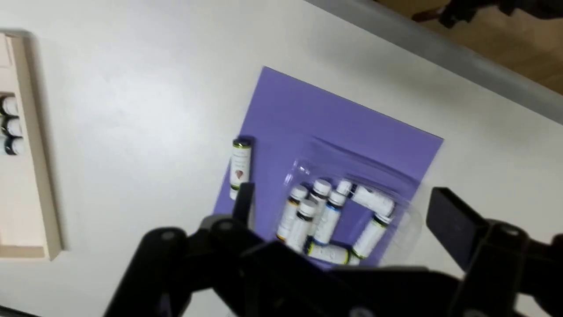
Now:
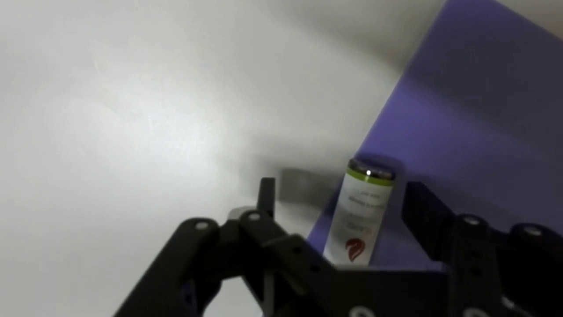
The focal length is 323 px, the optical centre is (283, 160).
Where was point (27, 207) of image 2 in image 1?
[102, 176]
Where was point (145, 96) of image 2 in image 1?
[148, 123]
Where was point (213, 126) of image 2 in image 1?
[178, 132]
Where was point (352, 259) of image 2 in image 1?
[239, 178]
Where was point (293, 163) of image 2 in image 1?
[214, 144]
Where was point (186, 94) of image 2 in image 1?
[165, 121]
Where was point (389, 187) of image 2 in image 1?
[249, 148]
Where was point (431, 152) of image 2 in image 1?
[269, 132]
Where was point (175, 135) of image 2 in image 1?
[163, 138]
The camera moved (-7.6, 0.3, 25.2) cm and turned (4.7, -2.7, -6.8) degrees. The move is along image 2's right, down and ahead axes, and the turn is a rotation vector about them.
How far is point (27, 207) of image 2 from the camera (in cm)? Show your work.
In image 1: (102, 176)
Lens distortion: small
Without the rotation = (102, 176) rotated by (-4.7, 2.7, 6.8) degrees = (119, 182)
Parallax in x = 119 - 27 = 92 px
Pixels from centre = 119 - 283 = -164 px
Depth = (focal length * move right - pixels from centre * move ahead) / parallax = (323 * (-7.6) - (-164) * 25.2) / 92 = (-2454.8 - (-4132.8)) / 92 = 1678 / 92 = 18.2 cm
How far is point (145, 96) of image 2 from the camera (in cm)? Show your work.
In image 1: (148, 123)
Lens distortion: small
Without the rotation = (148, 123) rotated by (-4.7, 2.7, 6.8) degrees = (170, 136)
Parallax in y = 136 - 96 = 40 px
Pixels from centre = 136 - 160 = -24 px
Depth = (focal length * move down - pixels from centre * move ahead) / parallax = (323 * 0.3 - (-24) * 25.2) / 40 = (96.9 - (-604.8)) / 40 = 701.7 / 40 = 17.5 cm
